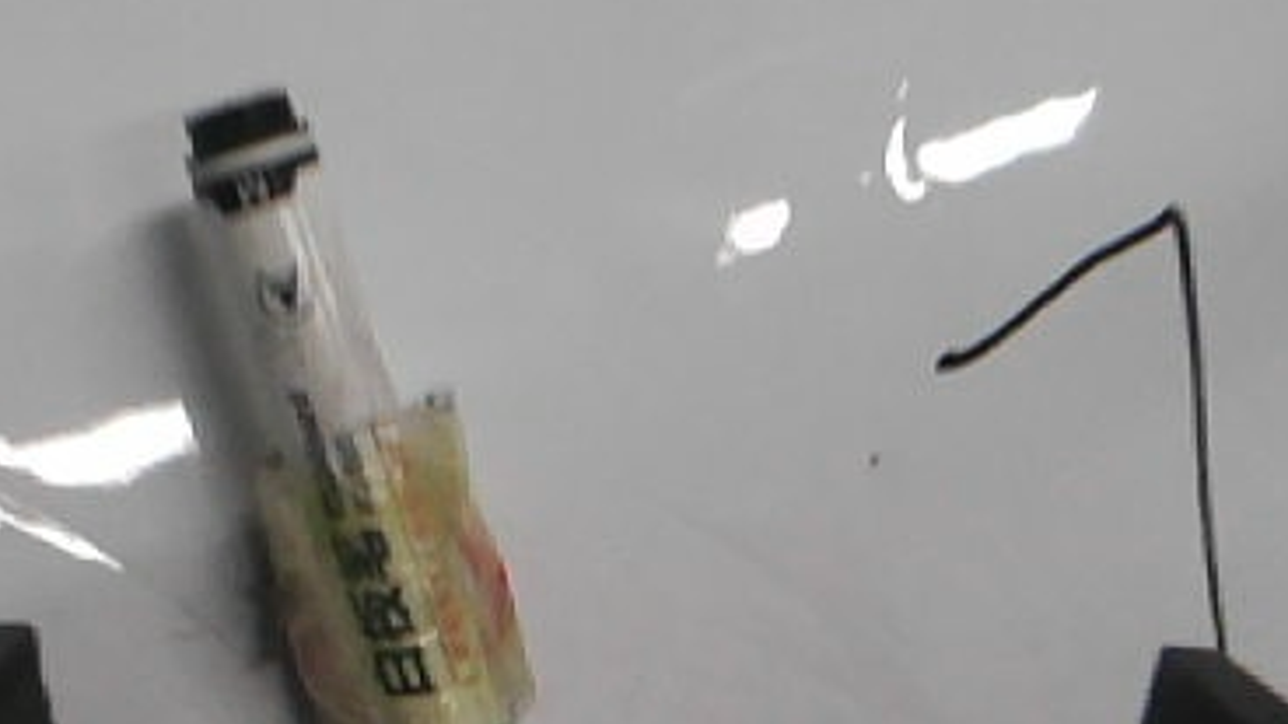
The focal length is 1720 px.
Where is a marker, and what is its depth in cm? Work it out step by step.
Pixel: (404, 620)
Edges: (298, 662), (513, 614)
Apparent size = √((513 − 298)² + (662 − 614)²) = 220 px
True size ≈ 2.7 cm
Distance = focal length × true size / apparent size = 1720 × 2.7 / 220 = 21.1 cm
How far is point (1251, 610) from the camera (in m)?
0.29
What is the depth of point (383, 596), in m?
0.20
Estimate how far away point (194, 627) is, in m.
0.21
